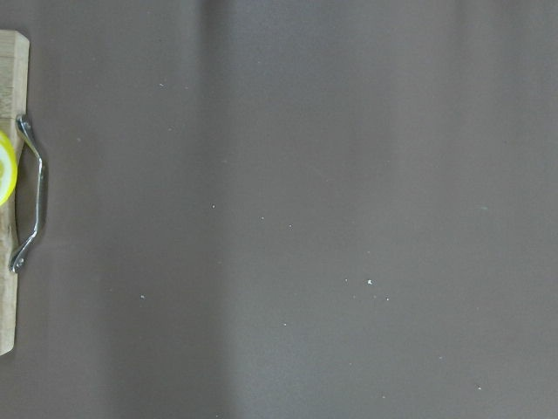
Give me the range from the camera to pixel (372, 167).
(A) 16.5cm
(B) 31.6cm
(B) 31.6cm
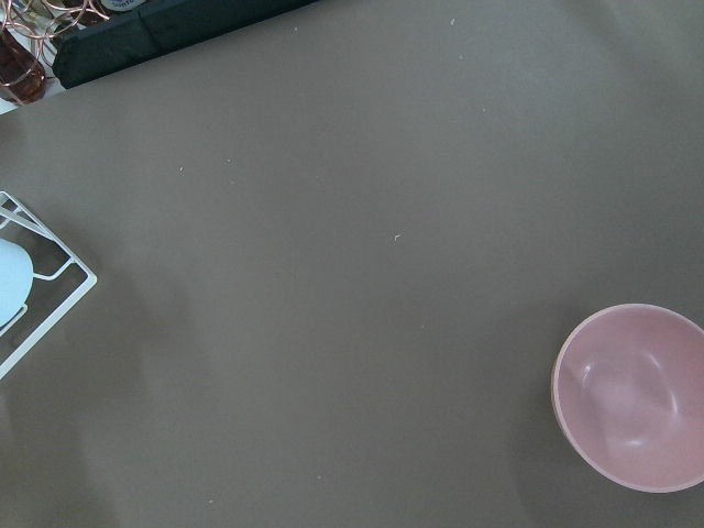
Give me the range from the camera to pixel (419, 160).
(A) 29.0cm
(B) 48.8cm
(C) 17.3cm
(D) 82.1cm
(B) 48.8cm
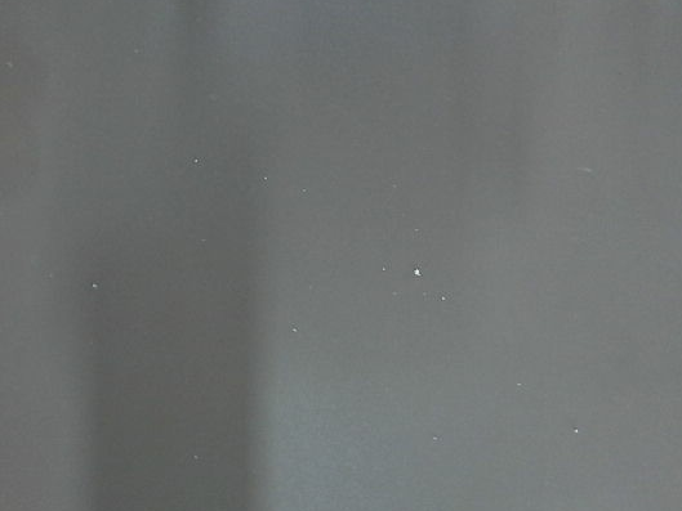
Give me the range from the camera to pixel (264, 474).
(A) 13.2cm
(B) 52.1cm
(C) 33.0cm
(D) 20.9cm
(C) 33.0cm
